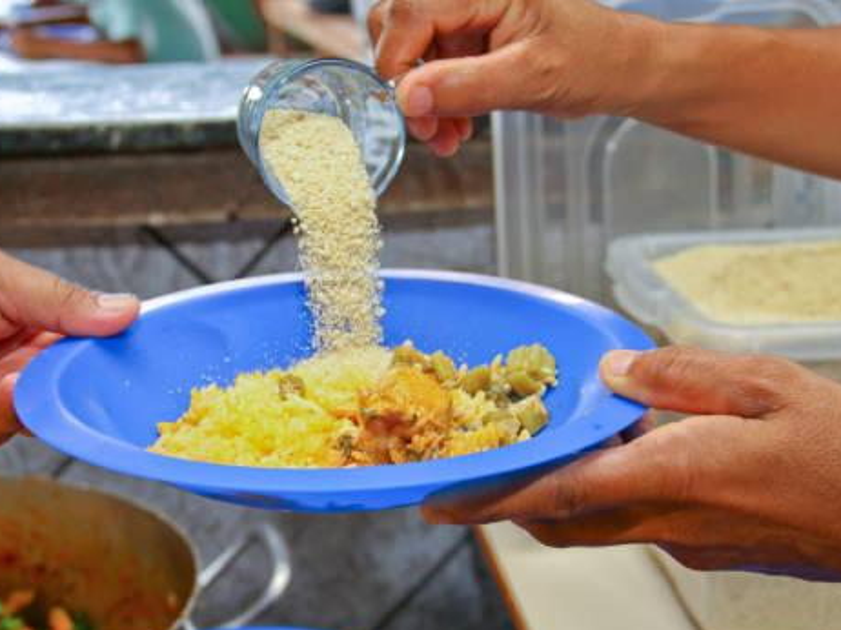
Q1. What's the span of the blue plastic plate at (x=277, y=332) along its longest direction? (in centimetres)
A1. 22.6 centimetres.

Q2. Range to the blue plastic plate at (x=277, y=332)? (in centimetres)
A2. 60.2 centimetres.

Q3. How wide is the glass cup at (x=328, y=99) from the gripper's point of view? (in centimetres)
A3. 6.2 centimetres.

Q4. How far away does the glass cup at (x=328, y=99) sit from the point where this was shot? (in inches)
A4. 23.5 inches.

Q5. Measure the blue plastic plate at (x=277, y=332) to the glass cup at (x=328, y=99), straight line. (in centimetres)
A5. 9.0 centimetres.

